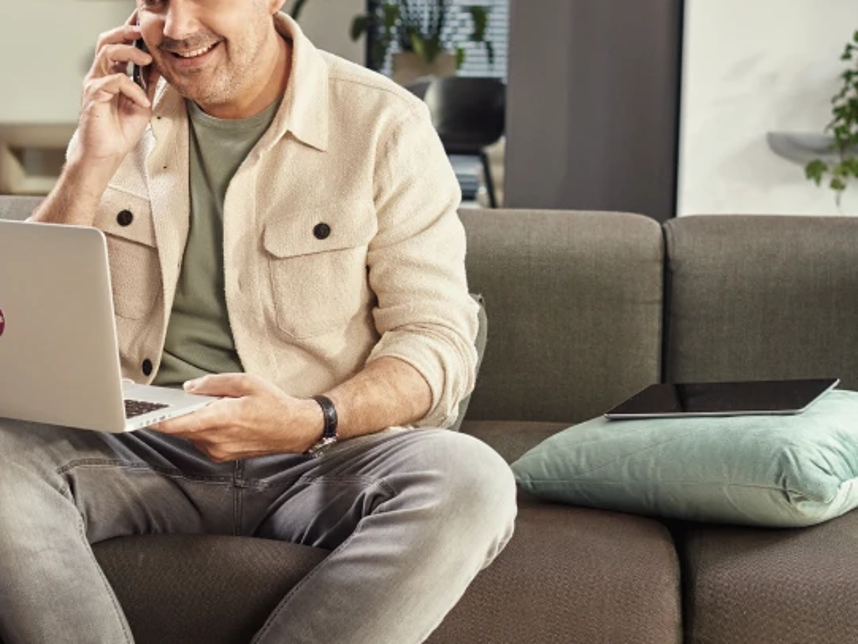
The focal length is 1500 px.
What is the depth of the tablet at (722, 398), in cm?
193.5
